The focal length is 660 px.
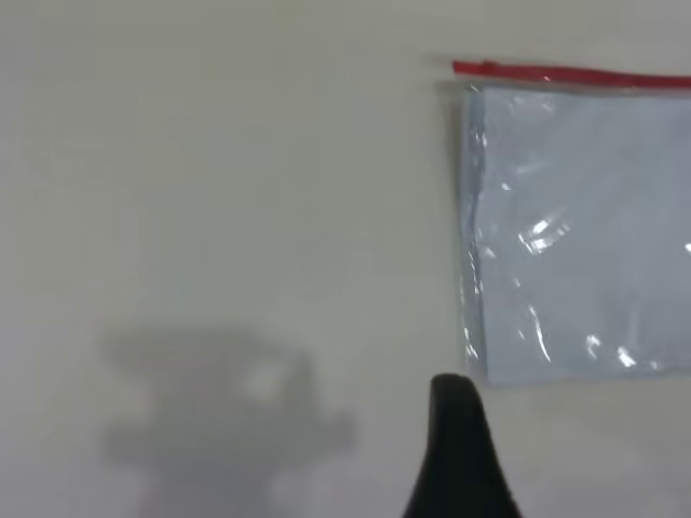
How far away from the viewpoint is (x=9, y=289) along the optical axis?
0.445m

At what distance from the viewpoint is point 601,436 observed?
502 mm

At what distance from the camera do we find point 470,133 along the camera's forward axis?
20.08 inches

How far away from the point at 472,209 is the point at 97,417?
0.999 feet

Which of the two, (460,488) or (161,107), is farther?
(161,107)

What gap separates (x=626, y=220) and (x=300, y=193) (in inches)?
10.18

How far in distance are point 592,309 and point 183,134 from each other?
335mm

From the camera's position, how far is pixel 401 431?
47.6cm

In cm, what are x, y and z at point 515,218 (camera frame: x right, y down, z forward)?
(12.5, -3.7, 51.0)

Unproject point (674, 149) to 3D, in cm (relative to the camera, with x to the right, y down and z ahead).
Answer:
(26.4, -9.7, 54.8)

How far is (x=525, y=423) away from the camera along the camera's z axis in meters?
0.493

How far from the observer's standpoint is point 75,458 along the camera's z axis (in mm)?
437

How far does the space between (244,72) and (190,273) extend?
15.6 centimetres

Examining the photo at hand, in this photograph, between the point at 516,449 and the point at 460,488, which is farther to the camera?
the point at 516,449

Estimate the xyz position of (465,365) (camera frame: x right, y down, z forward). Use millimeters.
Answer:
(84, 73, 492)

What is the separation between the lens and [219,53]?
1.624ft

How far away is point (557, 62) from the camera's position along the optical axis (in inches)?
21.31

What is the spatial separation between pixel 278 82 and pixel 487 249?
0.203 m

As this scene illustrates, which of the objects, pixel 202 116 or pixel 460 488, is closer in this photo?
pixel 460 488

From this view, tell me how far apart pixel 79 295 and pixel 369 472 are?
0.235m

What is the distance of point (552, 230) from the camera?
1.689 ft
